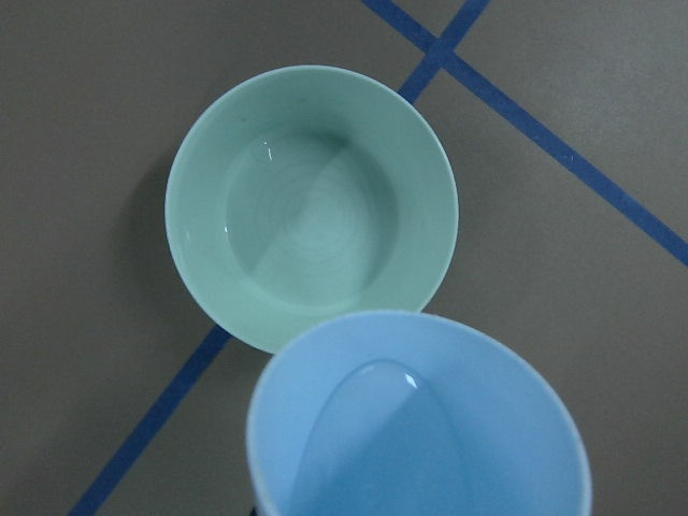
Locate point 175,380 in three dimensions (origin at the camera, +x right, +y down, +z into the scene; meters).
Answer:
(-0.082, 0.061, 0.243)

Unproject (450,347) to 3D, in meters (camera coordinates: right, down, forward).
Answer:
(0.031, 0.027, 0.145)

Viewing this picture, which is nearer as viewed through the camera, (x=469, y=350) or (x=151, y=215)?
(x=469, y=350)

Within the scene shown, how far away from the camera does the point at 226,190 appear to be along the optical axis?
9.37 inches

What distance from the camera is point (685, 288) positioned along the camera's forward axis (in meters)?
0.263

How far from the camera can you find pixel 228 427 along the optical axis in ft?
0.803

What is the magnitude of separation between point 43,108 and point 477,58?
0.216 meters

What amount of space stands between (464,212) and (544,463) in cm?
14.7

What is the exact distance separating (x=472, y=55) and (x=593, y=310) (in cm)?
14.7

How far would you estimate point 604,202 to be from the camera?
0.260 meters

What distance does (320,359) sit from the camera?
0.457 feet

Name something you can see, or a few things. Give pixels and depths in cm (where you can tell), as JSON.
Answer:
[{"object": "mint bowl", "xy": [191, 249], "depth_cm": 21.4}, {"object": "blue cup", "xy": [430, 429]}]

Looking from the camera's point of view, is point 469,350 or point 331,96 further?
point 331,96

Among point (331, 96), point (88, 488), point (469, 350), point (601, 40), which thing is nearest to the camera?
point (469, 350)

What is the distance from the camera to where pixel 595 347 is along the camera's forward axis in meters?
0.260

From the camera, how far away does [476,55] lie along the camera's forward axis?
0.254 m

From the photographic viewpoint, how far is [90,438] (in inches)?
9.45
